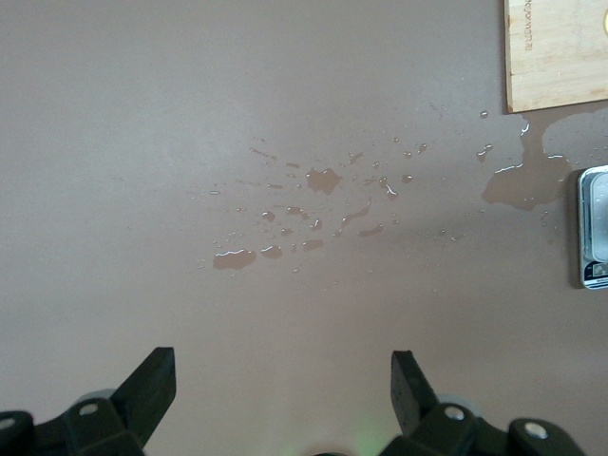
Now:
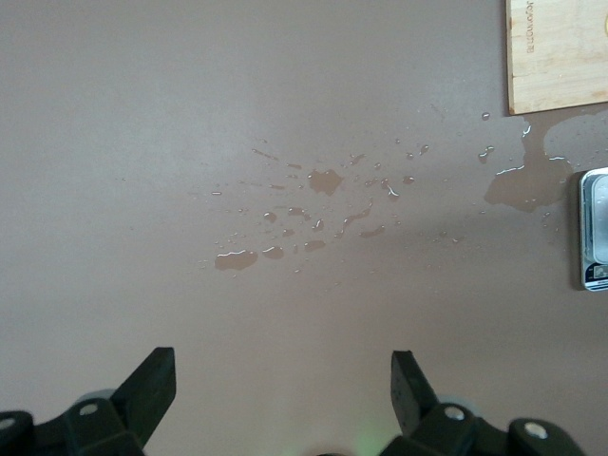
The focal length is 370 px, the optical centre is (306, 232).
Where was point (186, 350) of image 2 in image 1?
[186, 350]
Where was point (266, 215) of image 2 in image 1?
[264, 214]
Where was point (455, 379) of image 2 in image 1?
[454, 378]
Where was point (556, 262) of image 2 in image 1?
[555, 261]
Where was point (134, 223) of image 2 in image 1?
[132, 223]
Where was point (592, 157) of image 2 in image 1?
[591, 155]
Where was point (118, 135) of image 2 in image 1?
[115, 134]
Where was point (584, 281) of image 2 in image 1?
[583, 279]
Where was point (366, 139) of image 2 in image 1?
[364, 137]
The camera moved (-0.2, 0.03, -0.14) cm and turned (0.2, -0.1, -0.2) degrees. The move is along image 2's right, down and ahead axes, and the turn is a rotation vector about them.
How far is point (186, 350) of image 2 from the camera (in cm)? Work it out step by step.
Match in image 1: (186, 350)
Lens distortion: small
Corrected for the turn = (186, 350) rotated by (-0.2, 0.1, 0.2) degrees = (186, 351)
Disparity in y = 351 - 350 = 1 px, too small to triangulate
Depth ≈ 65.8 cm
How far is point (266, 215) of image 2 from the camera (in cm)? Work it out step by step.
Match in image 1: (264, 214)
Lens distortion: small
Corrected for the turn = (264, 214) rotated by (-0.2, 0.1, 0.2) degrees = (265, 215)
Disparity in x = 265 - 266 = -1 px, too small to triangulate
Depth ≈ 60.7 cm
